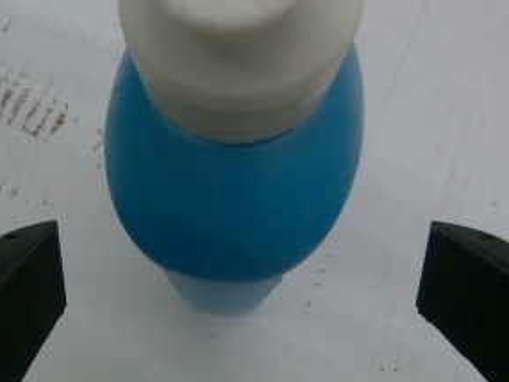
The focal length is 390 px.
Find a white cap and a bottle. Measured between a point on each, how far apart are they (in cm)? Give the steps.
White cap: at (238, 58), depth: about 4.3 cm
Bottle: at (236, 113), depth: about 5.0 cm
Difference across the image: about 0.4 cm
Depth difference = 5.0 - 4.3 = 0.7 cm
Distance = sqrt(difference across the image^2 + depth difference^2) = sqrt(0.4^2 + 0.7^2) = 0.8 cm
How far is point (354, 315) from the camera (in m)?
0.218
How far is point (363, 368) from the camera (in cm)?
21.0
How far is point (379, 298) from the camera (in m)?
0.219
